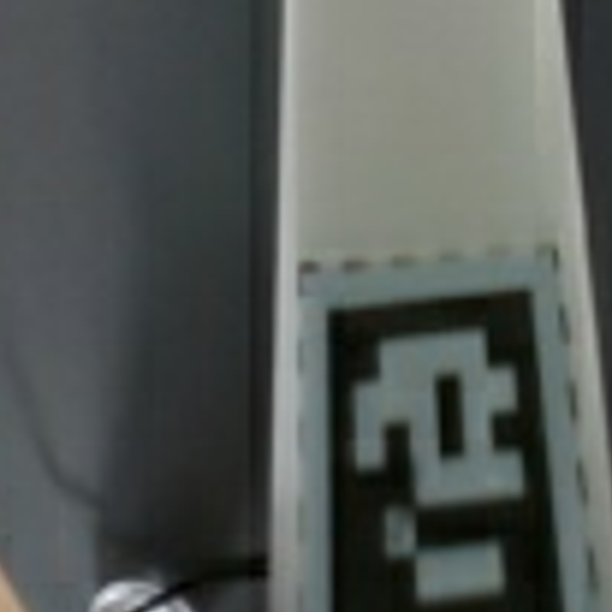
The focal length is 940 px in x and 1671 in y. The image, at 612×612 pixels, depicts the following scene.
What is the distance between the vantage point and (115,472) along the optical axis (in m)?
0.45

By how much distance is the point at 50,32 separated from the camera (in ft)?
1.05

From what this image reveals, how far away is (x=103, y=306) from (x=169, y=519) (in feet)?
0.32

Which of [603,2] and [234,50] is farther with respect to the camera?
[234,50]

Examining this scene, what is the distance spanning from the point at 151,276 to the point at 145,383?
46mm

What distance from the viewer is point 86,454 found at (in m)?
0.45

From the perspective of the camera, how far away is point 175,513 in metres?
0.47

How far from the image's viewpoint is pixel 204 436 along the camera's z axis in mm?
428

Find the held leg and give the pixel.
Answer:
(430, 240)

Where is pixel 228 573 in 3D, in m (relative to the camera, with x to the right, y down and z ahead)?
(-0.039, 0.076, 0.488)

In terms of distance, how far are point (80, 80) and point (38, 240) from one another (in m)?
0.06

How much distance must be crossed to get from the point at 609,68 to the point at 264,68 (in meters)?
0.11

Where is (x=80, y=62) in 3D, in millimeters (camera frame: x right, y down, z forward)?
(-75, -46, 324)

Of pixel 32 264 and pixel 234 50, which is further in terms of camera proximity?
pixel 32 264

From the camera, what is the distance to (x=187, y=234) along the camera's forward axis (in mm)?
361

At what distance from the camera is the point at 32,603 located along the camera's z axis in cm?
53.3

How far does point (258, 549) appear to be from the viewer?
47.4 centimetres
